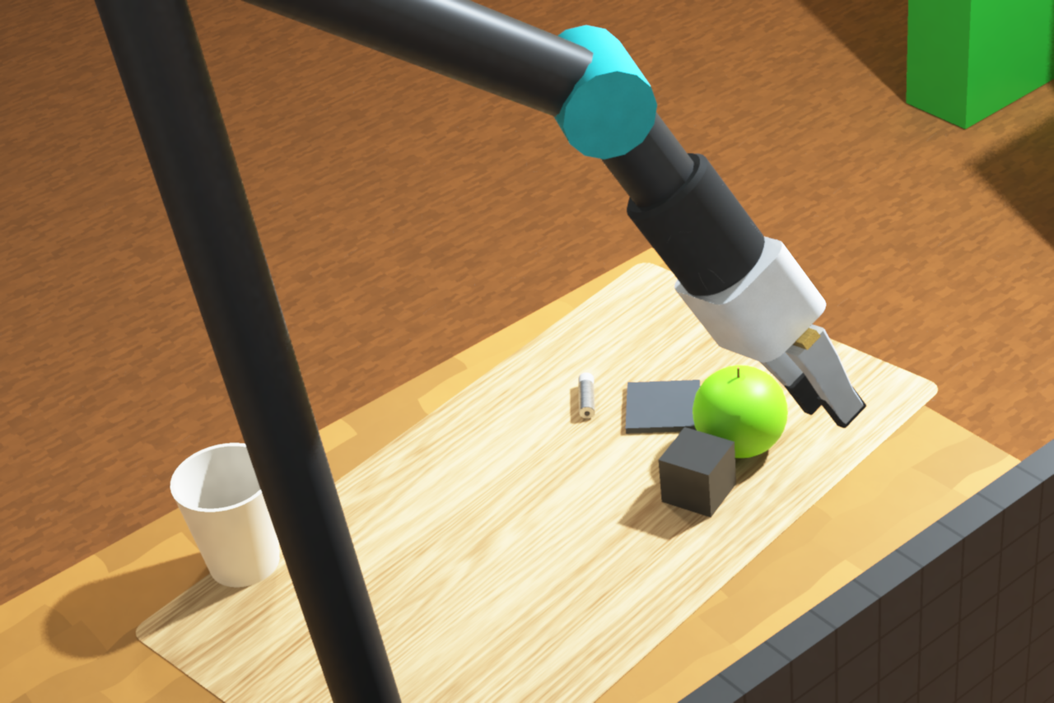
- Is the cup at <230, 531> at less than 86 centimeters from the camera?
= No.
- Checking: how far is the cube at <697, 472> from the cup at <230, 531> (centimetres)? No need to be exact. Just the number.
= 38
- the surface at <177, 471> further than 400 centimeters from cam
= No.
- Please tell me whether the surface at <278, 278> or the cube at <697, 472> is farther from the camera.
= surface at <278, 278>
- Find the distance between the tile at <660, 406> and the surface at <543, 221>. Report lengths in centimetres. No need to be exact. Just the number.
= 159
